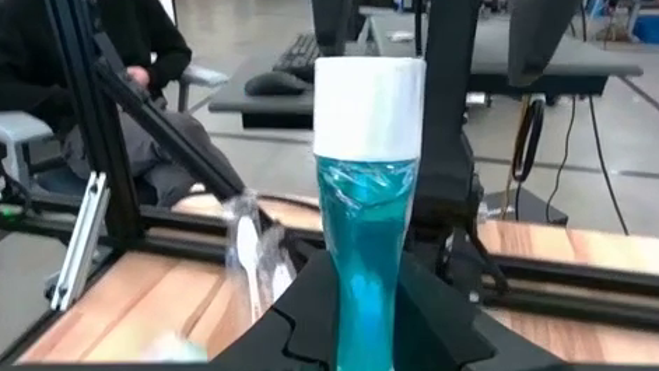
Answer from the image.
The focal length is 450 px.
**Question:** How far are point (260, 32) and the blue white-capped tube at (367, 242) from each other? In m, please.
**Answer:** 4.32 m

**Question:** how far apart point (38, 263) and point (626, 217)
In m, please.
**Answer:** 2.63 m

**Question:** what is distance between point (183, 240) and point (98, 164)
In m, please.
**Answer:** 0.13 m

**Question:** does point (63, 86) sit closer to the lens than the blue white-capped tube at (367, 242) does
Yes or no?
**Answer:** no

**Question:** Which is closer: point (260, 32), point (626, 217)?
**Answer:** point (626, 217)

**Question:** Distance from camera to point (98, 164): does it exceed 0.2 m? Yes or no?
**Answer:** yes

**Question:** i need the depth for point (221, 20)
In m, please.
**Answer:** 4.51 m

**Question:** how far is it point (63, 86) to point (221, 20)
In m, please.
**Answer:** 3.55 m

